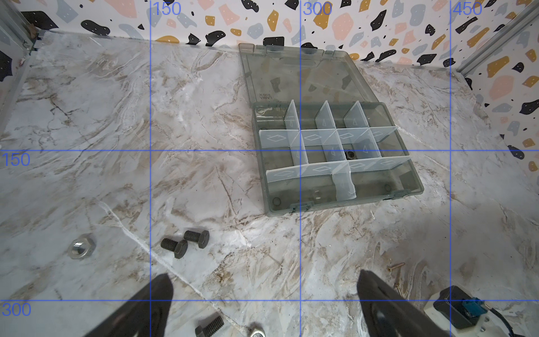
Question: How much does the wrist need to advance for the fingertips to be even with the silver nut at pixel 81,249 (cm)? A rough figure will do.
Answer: 13 centimetres

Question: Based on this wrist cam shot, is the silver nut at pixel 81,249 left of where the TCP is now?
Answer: yes

